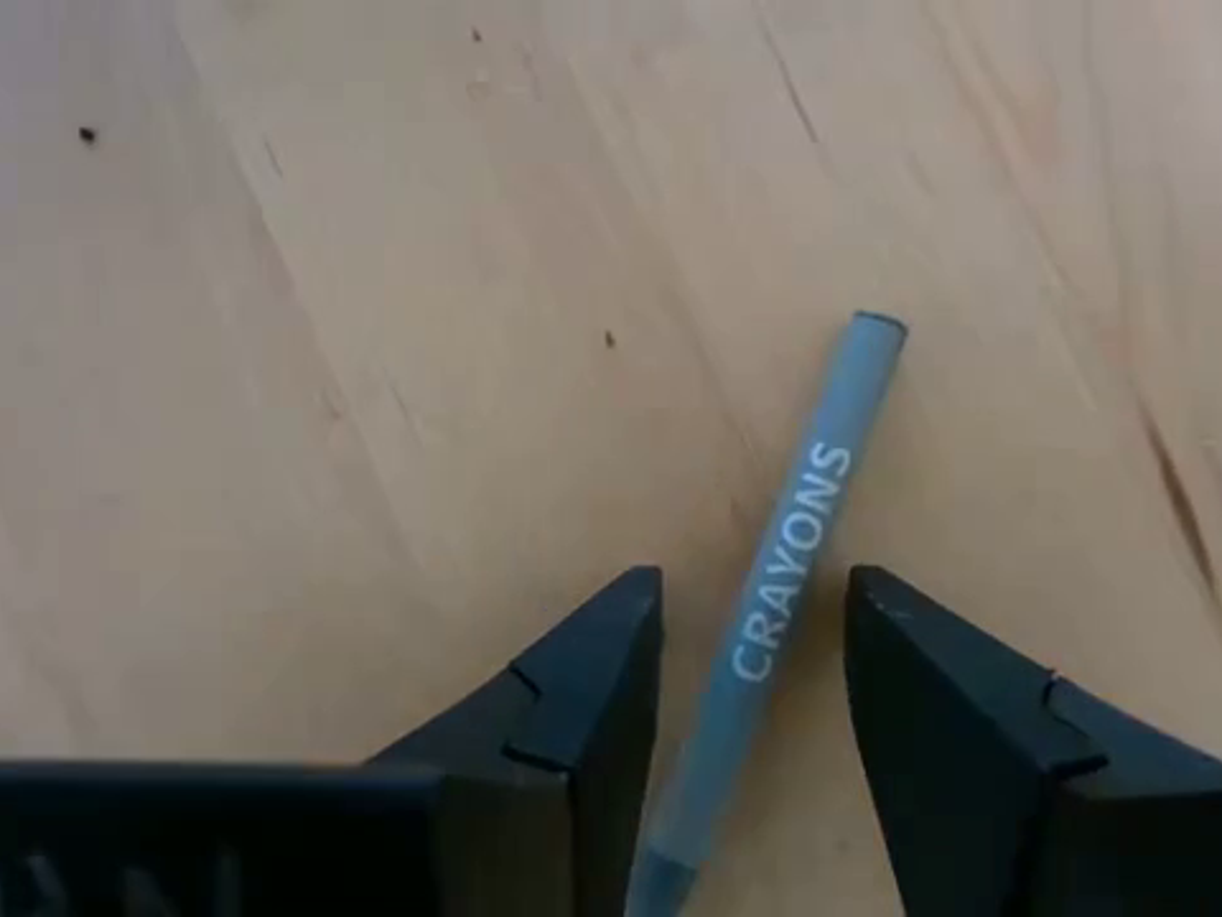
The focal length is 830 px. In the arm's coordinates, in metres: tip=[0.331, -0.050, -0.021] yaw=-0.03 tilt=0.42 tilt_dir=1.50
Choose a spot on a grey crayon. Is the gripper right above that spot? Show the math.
Grey crayon: pixel (795, 559)
Spot straight below the gripper: (753, 612)
Offset right in the image ≈ 0.004 m
Offset up in the image ≈ 0.008 m
Image right, in the arm's axes = (cos(yaw), sin(yaw)) = (cos(-0.03), sin(-0.03)) = (1.000, -0.030)
Image up, in the arm's axes = (-sin(yaw), cos(yaw)) = (0.030, 1.000)
Move = offset right × image right + offset up × image up = 0.004 × (1.000, -0.030) + 0.008 × (0.030, 1.000) = (0.004, 0.008) m
New position = tip + move = (0.331, -0.050) + (0.004, 0.008) = (0.335, -0.042) m
Distance to move = √(0.004² + 0.008²) = 0.009 m
Lined up (within 0.02 m)? 0.009 < 0.02, so yes
